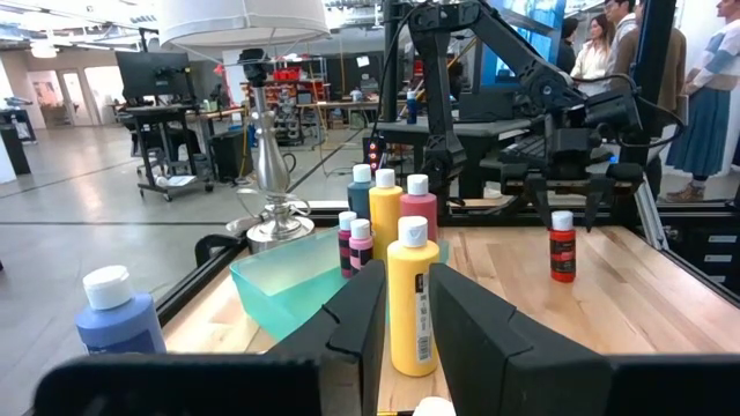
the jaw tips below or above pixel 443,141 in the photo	below
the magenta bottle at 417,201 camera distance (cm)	48
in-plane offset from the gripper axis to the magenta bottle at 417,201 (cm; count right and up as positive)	[5, -10]
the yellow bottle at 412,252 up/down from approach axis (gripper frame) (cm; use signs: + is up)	-10
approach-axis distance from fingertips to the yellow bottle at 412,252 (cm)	22
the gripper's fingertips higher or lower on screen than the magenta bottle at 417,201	lower
